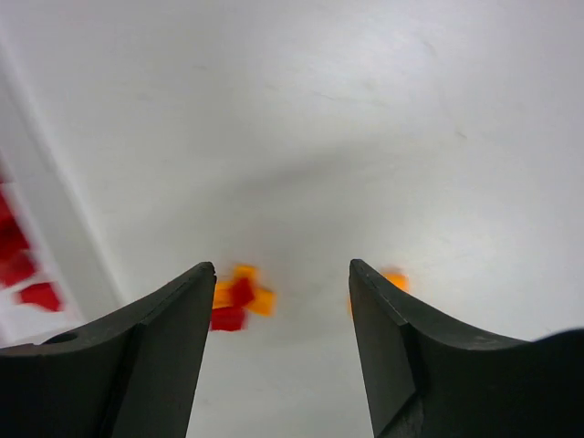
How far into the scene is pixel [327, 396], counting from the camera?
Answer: 11.4 in
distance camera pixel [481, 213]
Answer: 9.4 in
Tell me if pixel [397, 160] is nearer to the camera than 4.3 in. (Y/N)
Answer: N
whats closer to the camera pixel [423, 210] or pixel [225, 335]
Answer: Pixel [423, 210]
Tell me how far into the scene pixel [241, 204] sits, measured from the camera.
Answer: 9.9 in
